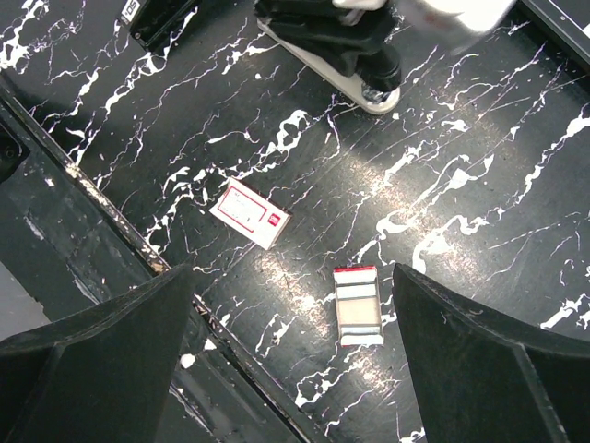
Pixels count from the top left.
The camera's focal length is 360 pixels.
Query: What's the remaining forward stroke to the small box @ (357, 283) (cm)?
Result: approximately 9.1 centimeters
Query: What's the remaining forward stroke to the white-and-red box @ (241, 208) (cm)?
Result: approximately 15.0 centimeters
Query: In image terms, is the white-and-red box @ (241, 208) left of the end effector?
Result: yes
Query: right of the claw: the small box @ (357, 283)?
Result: yes
